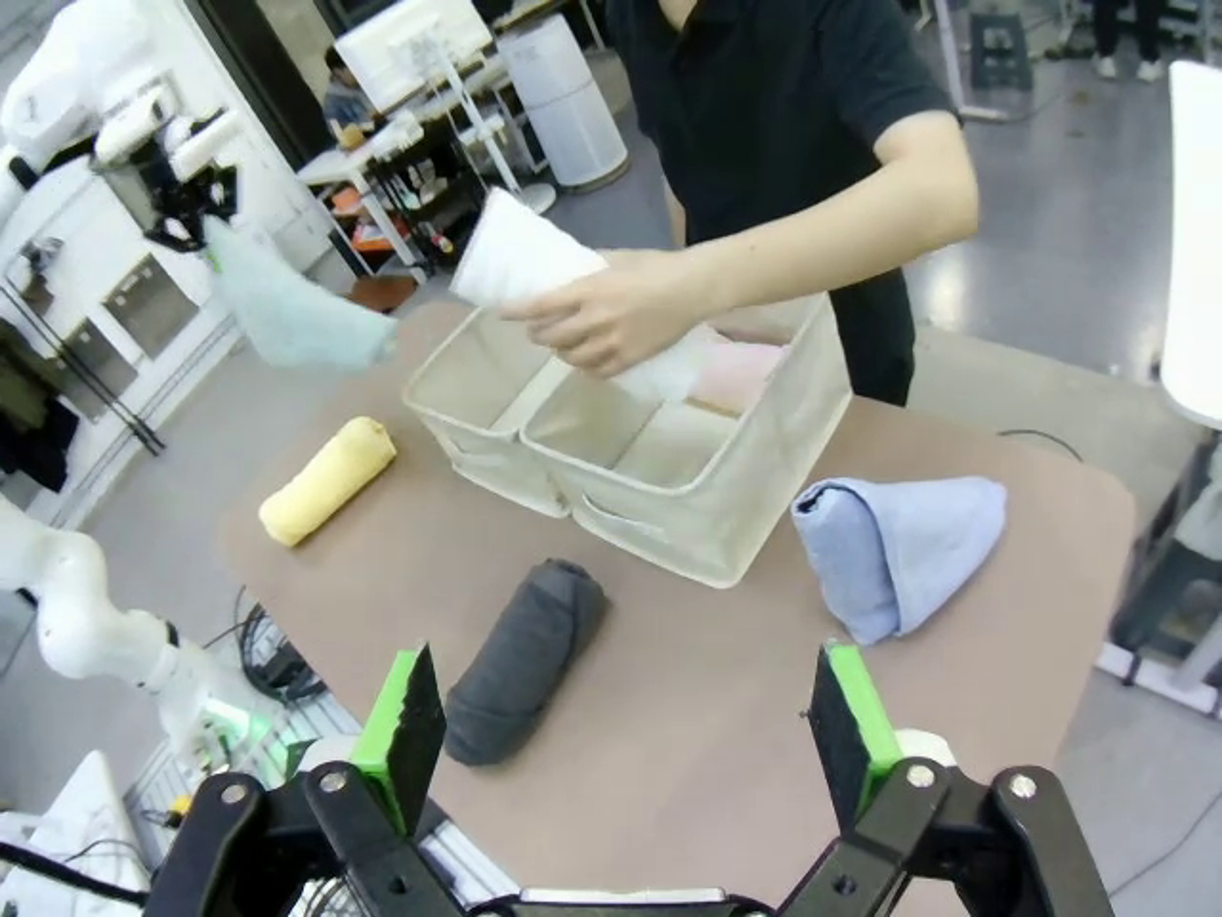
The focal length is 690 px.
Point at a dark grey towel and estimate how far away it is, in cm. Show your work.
Location: (545, 629)
Opposite edges: (459, 759), (584, 572)
Apparent span = sqrt((584 - 459)^2 + (759 - 572)^2) = 225 px
Real span ≈ 20.9 cm
Distance from the camera = focal length * real span / apparent span = 690 * 20.9 / 225 = 64.1 cm
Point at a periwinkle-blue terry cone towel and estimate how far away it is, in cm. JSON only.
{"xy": [892, 549], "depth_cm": 47.0}
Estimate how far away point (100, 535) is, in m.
3.212
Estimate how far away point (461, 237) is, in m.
3.200
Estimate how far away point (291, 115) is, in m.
3.814
